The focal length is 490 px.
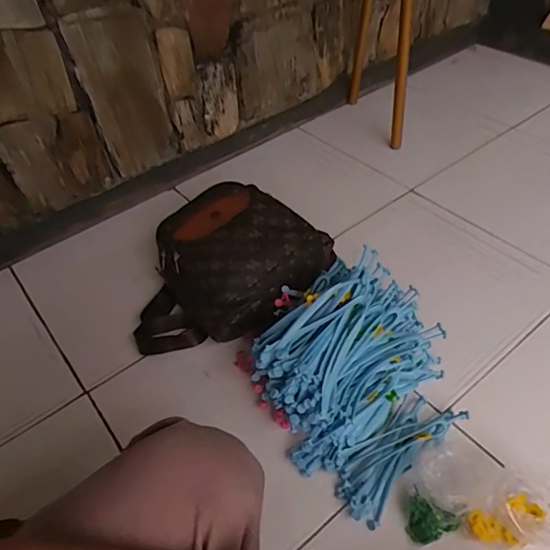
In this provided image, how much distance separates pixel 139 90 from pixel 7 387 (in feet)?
1.985

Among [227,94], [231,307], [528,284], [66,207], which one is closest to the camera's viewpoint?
[231,307]

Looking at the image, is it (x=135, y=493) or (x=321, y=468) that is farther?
(x=321, y=468)

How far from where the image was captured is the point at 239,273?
0.769m

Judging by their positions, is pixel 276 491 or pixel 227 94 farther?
pixel 227 94

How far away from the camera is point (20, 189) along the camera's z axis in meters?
0.929

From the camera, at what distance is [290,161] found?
1.147 metres

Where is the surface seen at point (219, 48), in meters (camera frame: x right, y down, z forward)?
(-0.118, -0.479, 1.035)

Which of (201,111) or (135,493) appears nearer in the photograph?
(135,493)

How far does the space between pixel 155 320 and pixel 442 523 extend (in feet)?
1.725

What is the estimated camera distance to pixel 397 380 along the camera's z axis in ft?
2.222

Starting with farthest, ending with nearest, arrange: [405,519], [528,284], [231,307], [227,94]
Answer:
[227,94], [528,284], [231,307], [405,519]

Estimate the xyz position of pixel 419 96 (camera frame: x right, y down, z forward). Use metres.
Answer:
(0.417, -0.514, 1.411)

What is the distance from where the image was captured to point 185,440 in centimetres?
37.0

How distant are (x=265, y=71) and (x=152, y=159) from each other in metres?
0.341

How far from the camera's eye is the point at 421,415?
0.720 meters

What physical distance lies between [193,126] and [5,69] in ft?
1.237

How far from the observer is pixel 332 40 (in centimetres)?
122.5

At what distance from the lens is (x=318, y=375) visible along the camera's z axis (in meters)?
0.642

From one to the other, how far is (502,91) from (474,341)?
92.6 cm

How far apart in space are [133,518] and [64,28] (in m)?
0.815

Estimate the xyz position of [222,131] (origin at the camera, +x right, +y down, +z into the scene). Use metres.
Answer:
(-0.125, -0.341, 1.166)

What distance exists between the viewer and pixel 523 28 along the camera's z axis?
4.742 feet
